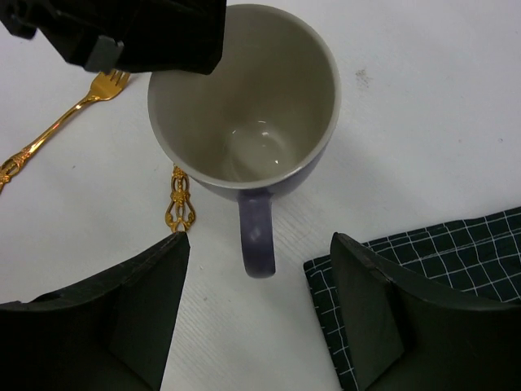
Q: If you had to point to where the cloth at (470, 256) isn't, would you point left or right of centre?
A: Left
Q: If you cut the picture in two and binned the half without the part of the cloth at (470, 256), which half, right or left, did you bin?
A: Left
